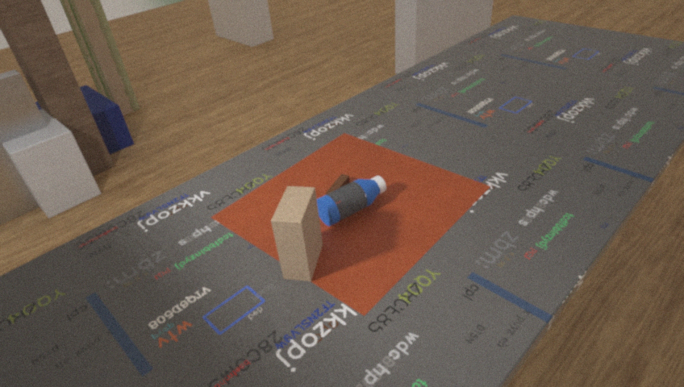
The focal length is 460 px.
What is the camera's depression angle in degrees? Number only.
37
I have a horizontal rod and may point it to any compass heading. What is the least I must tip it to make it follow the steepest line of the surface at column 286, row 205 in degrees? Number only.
0
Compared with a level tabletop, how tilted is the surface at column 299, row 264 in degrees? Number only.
90
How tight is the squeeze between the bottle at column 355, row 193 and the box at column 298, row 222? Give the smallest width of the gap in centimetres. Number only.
3
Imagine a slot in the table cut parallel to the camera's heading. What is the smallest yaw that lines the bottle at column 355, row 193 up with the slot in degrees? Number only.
57
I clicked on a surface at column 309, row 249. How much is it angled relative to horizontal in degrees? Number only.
89
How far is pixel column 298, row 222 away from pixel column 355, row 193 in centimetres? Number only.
17
